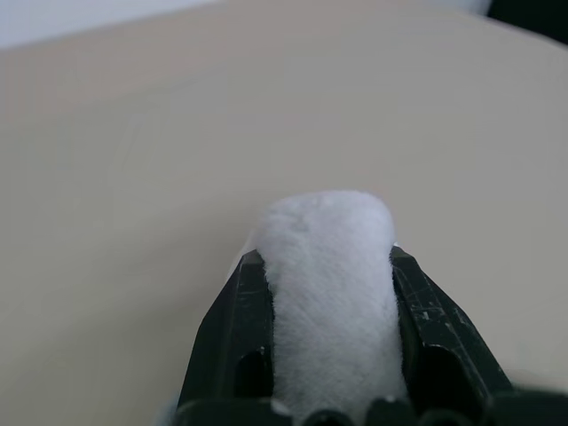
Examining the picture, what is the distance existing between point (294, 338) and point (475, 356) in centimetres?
3.2

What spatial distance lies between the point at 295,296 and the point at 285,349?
1.0 centimetres

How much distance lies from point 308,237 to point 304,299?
0.57 inches

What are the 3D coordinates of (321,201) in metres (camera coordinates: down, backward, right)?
(-0.003, -0.087, 0.009)

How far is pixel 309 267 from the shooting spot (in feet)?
0.24

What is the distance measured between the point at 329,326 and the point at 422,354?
17 millimetres

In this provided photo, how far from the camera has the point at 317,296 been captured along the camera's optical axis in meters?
0.07

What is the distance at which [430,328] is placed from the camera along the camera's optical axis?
0.06 meters

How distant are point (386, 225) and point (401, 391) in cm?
3.6

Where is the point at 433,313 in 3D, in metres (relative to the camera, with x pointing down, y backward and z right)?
(0.018, -0.065, 0.028)

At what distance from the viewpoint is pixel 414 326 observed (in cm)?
6.3

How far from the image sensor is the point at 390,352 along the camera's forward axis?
65 millimetres

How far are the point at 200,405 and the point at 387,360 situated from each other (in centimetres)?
3.4

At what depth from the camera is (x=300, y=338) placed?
66 millimetres

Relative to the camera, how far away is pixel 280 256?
0.08 m

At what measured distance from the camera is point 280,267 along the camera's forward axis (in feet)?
0.24

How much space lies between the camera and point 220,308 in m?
0.07

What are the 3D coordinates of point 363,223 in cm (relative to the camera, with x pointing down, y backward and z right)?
(0.2, -7.8, 1.8)
